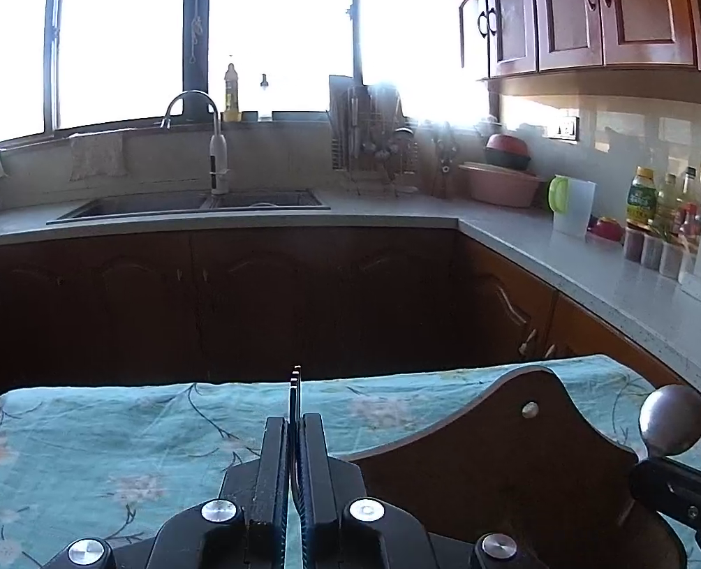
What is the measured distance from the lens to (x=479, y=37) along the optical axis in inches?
54.27

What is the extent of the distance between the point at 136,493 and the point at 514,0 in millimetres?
1570

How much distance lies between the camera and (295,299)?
1.142 m

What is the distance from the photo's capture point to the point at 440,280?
120.1 cm

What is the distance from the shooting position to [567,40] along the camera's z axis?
944mm

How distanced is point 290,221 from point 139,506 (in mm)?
872

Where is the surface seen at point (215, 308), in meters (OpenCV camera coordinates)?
(-0.357, 0.063, 1.103)

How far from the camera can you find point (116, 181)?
1.405m

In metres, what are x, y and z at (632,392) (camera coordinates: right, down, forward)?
(0.364, 0.125, 0.451)

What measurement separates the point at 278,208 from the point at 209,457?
0.899 metres

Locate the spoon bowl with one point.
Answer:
(672,422)

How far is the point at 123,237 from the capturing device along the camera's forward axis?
987 millimetres

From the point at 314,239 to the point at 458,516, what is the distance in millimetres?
986

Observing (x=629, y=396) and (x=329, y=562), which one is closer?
(x=329, y=562)

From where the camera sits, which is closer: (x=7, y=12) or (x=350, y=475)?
(x=350, y=475)

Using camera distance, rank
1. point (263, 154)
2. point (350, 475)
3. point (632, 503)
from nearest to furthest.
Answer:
point (350, 475)
point (632, 503)
point (263, 154)

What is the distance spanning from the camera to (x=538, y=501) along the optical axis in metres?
0.146

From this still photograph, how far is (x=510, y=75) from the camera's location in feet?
4.093
